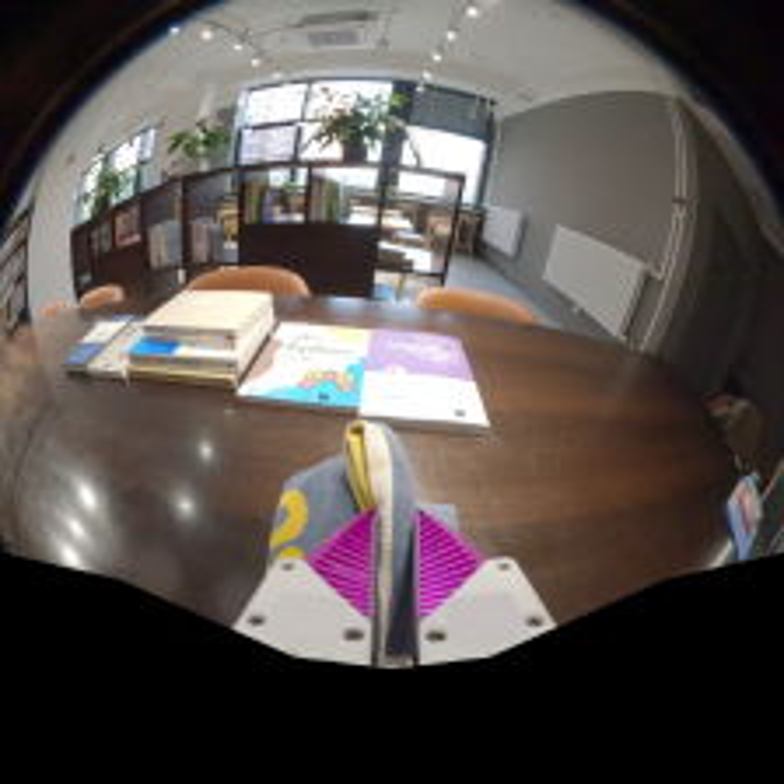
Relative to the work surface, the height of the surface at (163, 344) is 5.3 cm.
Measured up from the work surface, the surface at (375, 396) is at 1.7 cm.
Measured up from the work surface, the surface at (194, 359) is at 4.4 cm.
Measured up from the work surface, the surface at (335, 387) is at 1.6 cm.
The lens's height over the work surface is 30.0 cm.
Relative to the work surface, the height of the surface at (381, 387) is 1.7 cm.
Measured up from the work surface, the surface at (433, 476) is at 0.0 cm.
